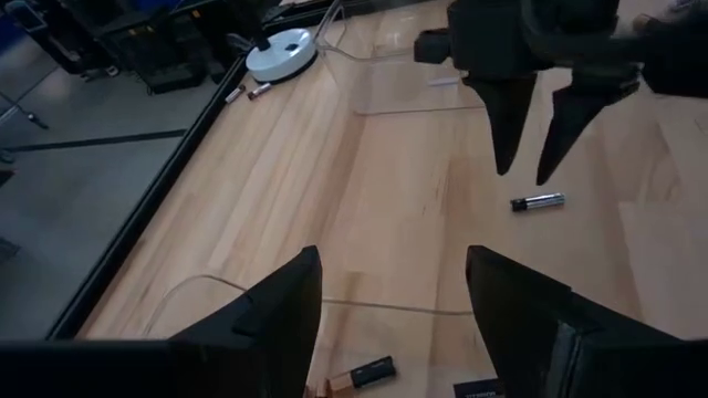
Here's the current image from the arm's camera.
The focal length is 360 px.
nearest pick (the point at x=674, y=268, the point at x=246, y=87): point at x=674, y=268
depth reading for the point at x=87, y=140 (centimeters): 285.9
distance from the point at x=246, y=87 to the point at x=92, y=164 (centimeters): 261.0
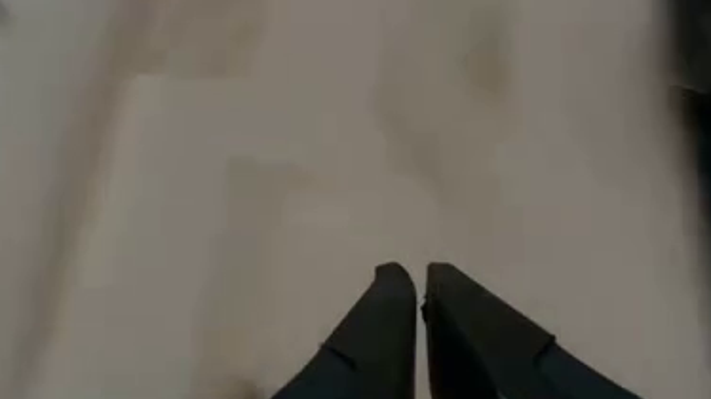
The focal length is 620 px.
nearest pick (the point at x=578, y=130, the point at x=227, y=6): point at x=578, y=130
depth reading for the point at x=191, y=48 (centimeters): 23.0
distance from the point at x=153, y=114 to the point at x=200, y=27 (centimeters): 4.1
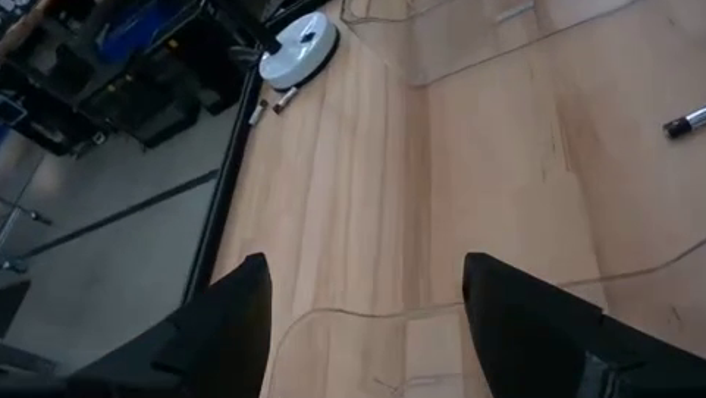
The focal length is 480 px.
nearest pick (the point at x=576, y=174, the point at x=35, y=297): point at x=576, y=174
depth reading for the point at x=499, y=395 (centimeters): 9.1
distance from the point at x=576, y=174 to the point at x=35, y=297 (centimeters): 364.9
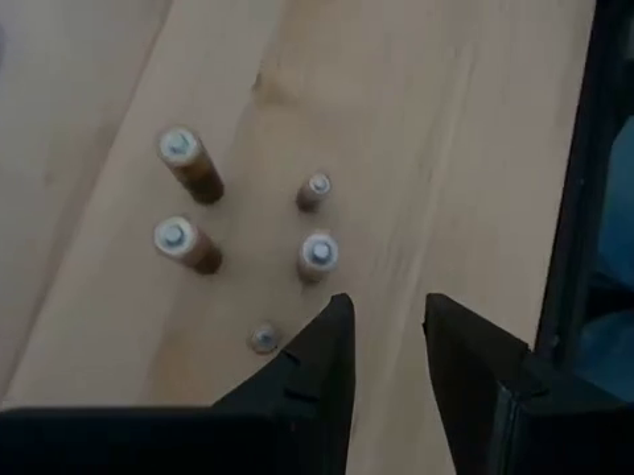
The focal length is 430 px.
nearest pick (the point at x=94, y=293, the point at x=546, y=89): point at x=94, y=293
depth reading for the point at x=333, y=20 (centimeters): 19.9
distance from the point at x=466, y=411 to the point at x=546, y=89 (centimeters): 18.3
